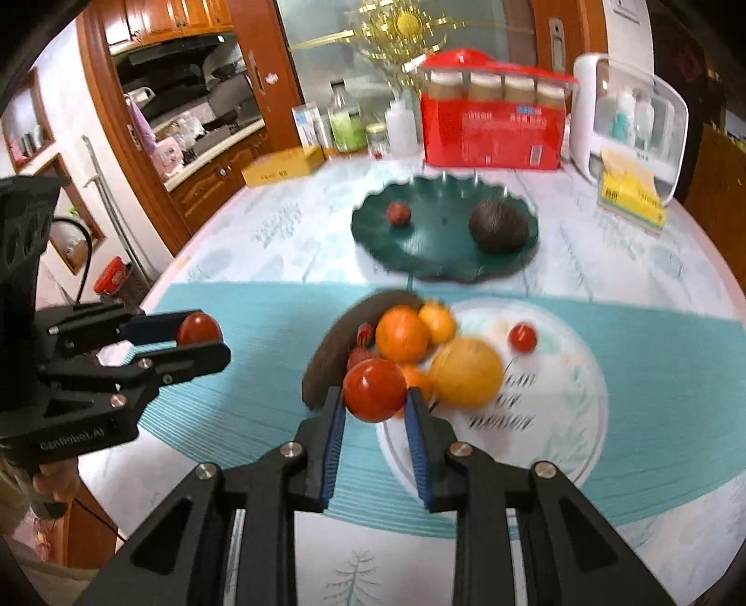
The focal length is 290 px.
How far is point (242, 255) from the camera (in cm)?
40.2
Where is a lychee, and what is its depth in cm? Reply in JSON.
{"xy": [398, 213], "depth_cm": 34.2}
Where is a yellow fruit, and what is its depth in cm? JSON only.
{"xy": [466, 372], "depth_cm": 17.9}
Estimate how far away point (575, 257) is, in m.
0.29
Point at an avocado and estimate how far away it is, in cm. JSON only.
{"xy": [497, 226], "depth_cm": 26.9}
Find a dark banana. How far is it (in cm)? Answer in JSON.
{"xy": [345, 336], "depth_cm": 23.4}
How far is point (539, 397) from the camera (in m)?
0.20
